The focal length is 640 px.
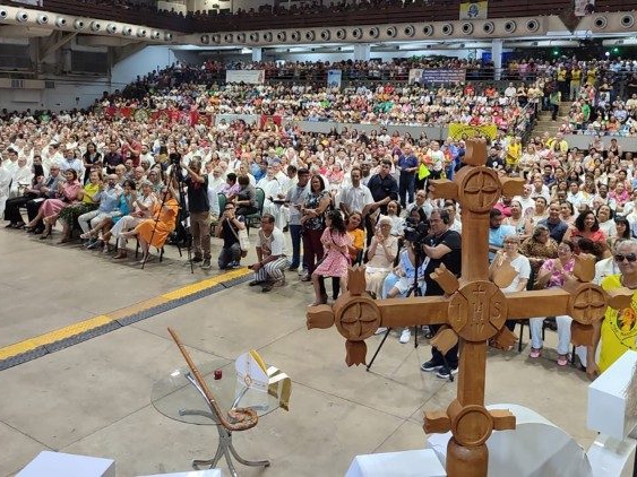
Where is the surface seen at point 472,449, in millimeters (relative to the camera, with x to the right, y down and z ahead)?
(482, 661, 1976)

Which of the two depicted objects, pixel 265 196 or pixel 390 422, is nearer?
pixel 390 422

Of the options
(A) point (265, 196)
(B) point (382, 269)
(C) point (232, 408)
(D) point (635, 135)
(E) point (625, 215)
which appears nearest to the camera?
(C) point (232, 408)

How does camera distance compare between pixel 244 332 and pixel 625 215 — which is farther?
pixel 625 215

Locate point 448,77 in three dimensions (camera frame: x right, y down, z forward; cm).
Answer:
(547, -677, 2653)

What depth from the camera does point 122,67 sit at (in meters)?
38.8

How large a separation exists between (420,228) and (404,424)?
1.86 metres

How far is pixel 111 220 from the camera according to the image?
10.8 meters

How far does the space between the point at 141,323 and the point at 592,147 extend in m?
15.1

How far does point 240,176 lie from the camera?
11063 millimetres

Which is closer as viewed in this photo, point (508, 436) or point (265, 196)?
point (508, 436)

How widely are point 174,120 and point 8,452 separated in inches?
945

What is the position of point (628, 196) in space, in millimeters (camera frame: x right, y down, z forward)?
(5506, -753, 11114)

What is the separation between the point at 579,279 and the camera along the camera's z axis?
6.71ft

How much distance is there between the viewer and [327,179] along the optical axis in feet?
43.5

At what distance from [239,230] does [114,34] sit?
1085 inches

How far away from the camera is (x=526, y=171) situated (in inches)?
630

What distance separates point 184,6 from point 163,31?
17.7ft

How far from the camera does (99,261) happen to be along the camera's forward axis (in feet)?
33.8

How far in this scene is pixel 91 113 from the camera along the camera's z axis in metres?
33.2

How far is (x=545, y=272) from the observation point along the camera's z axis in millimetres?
6442

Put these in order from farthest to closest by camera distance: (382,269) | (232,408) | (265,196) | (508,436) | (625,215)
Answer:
1. (265,196)
2. (625,215)
3. (382,269)
4. (232,408)
5. (508,436)

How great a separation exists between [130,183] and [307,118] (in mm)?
15794
